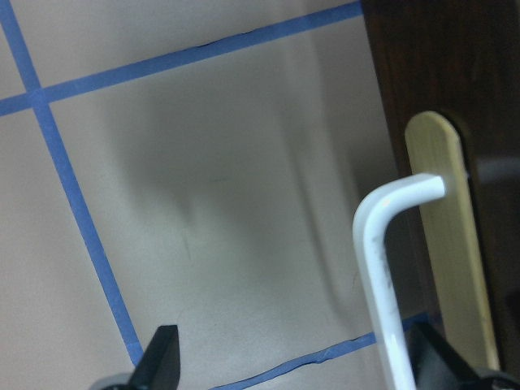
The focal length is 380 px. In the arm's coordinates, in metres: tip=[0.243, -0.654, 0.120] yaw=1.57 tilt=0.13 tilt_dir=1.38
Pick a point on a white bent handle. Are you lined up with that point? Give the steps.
White bent handle: at (381, 267)
Going straight down, the gripper lands at: (258, 250)
Gap right in the picture: about 0.038 m
Gap up in the picture: about 0.027 m (as if seen from straight overhead; perspective puts the point's pixel below the landing spot)
Picture right, in the arm's axes = (cos(yaw), sin(yaw)) = (cos(1.57), sin(1.57)) = (0.001, 1.000)
Picture up, in the arm's axes = (-sin(yaw), cos(yaw)) = (-1.000, 0.001)
Move = gap right * picture right + gap up * picture up = 0.038 * (0.001, 1.000) + 0.027 * (-1.000, 0.001) = (-0.027, 0.038) m
Goal = tip + move = (0.243, -0.654) + (-0.027, 0.038) = (0.216, -0.616) m
Length of the move = sqrt((-0.027)^2 + 0.038^2) = 0.047 m
Lined up (within 0.02 m)? 0.047 >= 0.02, so no
